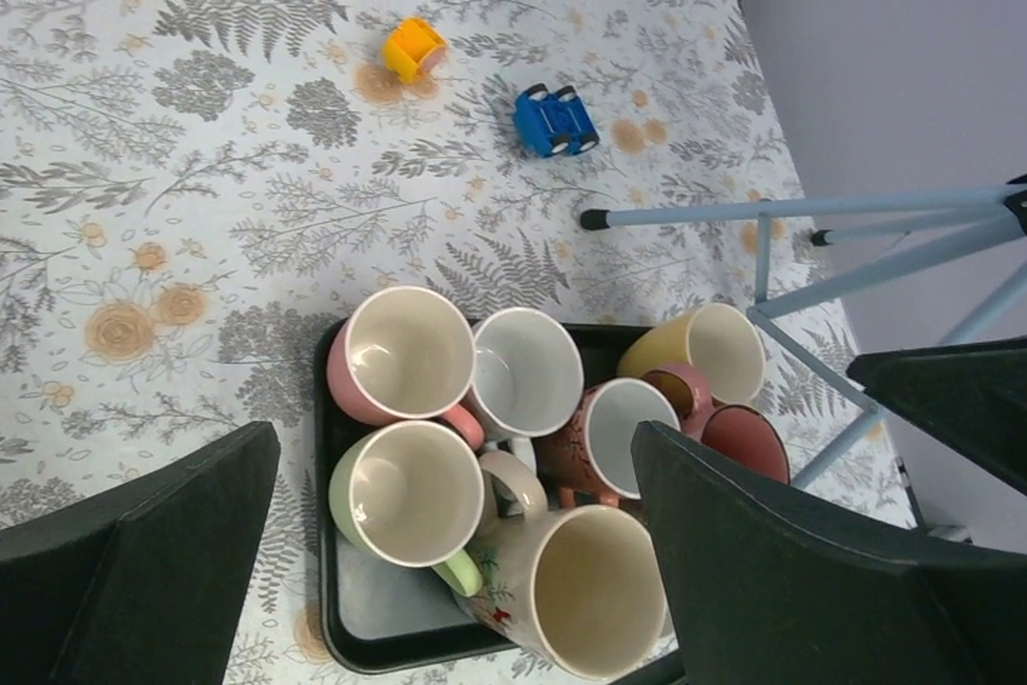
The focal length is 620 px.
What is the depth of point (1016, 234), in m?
0.398
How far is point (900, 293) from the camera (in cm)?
71.0
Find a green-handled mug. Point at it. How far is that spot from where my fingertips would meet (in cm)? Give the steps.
Where the fingertips would meet: pixel (458, 426), depth ≈ 14.9 cm
Green-handled mug: pixel (408, 495), depth ≈ 39.9 cm
Forward = object depth - fingertip depth = 39.9 - 14.9 = 25.0 cm
Right of the fingertips ≈ -3.6 cm
Down from the fingertips ≈ 7.7 cm
Total distance = √(forward² + right² + down²) = √(25.0² + (-3.6)² + 7.7²) = 26.4 cm
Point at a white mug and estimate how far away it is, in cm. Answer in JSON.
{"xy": [572, 598], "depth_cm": 38.9}
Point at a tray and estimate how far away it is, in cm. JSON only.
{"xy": [395, 624], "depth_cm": 42.4}
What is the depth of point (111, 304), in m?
0.400
